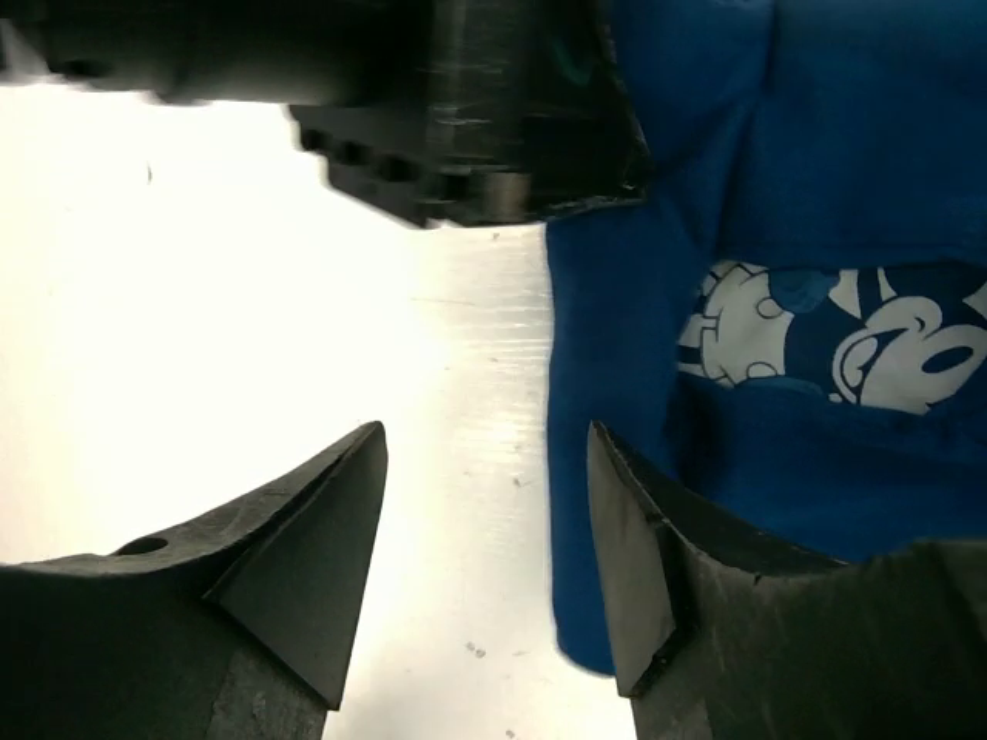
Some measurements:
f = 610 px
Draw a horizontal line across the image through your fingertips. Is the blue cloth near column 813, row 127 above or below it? Above
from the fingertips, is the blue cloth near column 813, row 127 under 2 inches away Nope
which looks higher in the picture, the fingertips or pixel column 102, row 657 The fingertips
